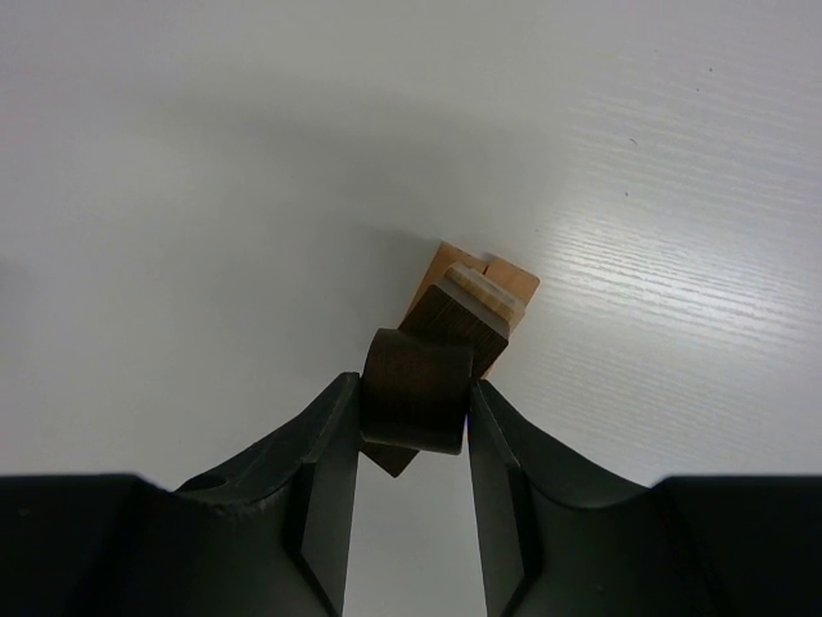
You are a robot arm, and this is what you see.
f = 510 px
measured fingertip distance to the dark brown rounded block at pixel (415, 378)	10 millimeters
